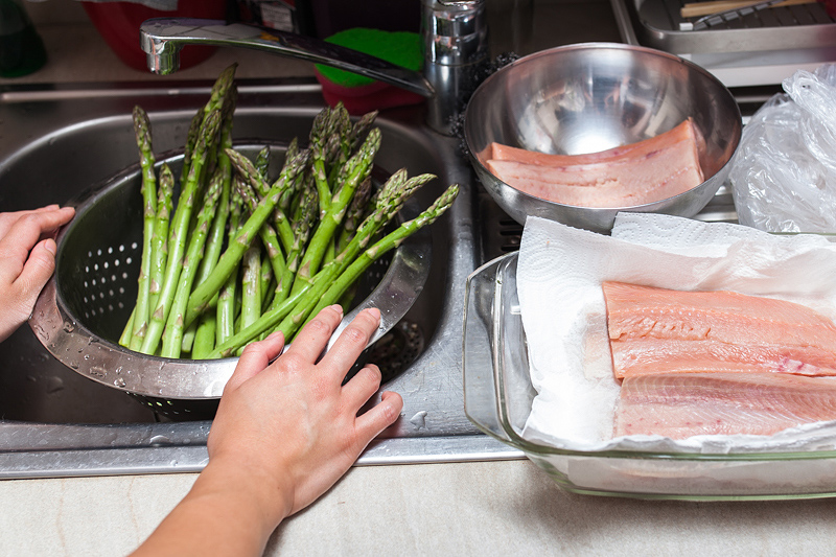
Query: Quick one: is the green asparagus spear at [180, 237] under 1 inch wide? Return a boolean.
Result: true
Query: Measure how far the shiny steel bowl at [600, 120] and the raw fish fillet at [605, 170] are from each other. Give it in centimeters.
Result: 8.9 centimeters
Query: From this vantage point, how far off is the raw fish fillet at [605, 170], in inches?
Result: 25.6 inches
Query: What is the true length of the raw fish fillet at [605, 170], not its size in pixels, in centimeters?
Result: 15.3 centimeters
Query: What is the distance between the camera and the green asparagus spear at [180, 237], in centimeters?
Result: 65.5 centimeters
